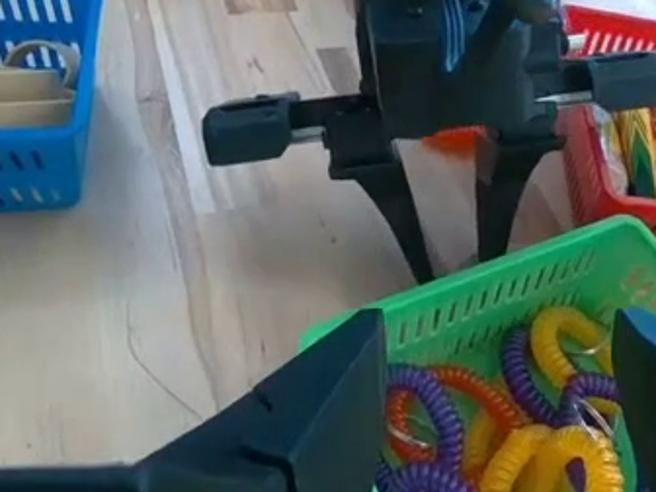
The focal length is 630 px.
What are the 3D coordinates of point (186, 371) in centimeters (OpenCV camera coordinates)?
(-5.3, 4.9, 26.3)

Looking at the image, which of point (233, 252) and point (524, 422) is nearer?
point (524, 422)

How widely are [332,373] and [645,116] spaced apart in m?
0.282

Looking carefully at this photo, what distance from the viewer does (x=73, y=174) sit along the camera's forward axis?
0.285 m

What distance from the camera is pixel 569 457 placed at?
20.6 centimetres

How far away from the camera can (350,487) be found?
0.266ft

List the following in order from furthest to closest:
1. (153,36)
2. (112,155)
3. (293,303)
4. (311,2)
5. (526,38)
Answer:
(311,2), (153,36), (112,155), (293,303), (526,38)

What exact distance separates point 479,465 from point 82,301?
0.560ft

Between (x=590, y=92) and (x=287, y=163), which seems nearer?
(x=590, y=92)

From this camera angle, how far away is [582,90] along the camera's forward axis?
0.776 feet

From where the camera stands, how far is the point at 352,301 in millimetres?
286

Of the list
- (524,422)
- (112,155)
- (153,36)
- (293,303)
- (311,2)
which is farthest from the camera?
(311,2)

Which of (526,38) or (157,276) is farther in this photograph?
(157,276)

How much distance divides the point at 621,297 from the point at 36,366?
0.770 feet

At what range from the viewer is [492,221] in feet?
0.869

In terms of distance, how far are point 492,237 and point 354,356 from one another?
0.647ft

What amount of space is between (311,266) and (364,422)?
21.0 centimetres

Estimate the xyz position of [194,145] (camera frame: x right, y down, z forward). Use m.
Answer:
(-0.065, -0.051, 0.336)

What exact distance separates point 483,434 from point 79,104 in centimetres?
20.2

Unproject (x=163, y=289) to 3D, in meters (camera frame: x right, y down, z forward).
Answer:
(-0.067, 0.018, 0.285)

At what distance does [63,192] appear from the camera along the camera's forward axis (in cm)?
29.4

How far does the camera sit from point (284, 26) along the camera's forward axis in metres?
0.402

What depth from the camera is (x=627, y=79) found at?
0.742 feet
